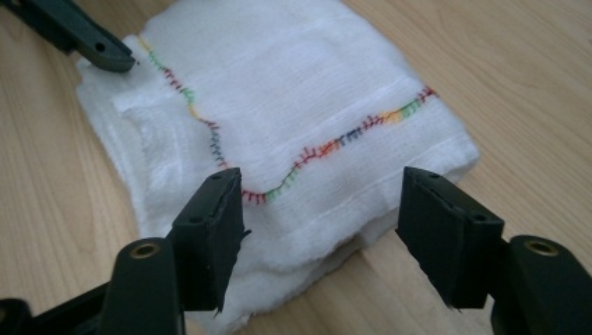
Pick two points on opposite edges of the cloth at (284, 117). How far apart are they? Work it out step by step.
True size ≈ 12.9 cm
Edges: (135, 210), (397, 49)
Size in pixels = √((397 − 135)² + (210 − 49)²) = 308 px
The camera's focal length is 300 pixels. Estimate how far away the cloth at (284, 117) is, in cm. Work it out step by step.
Depth = focal length × true size / size in pixels = 300 × 12.9 / 308 = 12.6 cm
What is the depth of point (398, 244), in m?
0.128
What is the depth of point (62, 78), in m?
0.163
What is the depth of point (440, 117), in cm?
11.8
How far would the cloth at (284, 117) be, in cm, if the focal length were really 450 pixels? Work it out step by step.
Depth = focal length × true size / size in pixels = 450 × 12.9 / 308 = 18.8 cm
